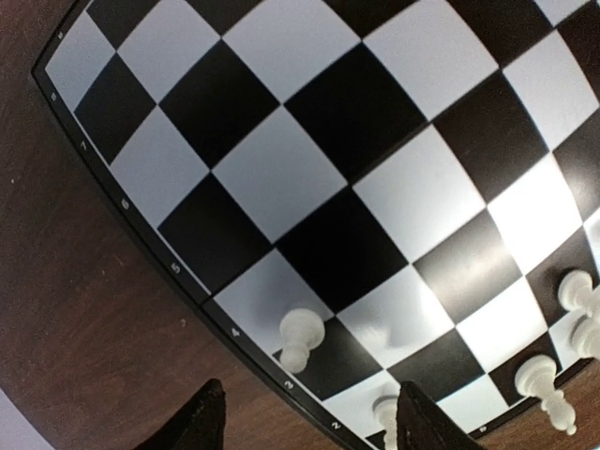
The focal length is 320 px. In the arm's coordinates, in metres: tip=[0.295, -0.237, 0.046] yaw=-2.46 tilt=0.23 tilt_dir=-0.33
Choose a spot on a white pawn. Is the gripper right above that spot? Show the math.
White pawn: pixel (303, 327)
Going straight down, the gripper lands at: (318, 359)
Offset right in the image ≈ -0.005 m
Offset up in the image ≈ 0.017 m
Image right, in the arm's axes = (cos(yaw), sin(yaw)) = (cos(-2.46), sin(-2.46)) = (-0.777, -0.630)
Image up, in the arm's axes = (-sin(yaw), cos(yaw)) = (0.630, -0.777)
Move = offset right × image right + offset up × image up = -0.005 × (-0.777, -0.630) + 0.017 × (0.630, -0.777) = (0.015, -0.010) m
Target = tip + move = (0.295, -0.237) + (0.015, -0.010) = (0.310, -0.247) m
Length of the move = √(0.015² + (-0.010)²) = 0.018 m
Lined up (within 0.02 m)? 0.018 < 0.02, so yes
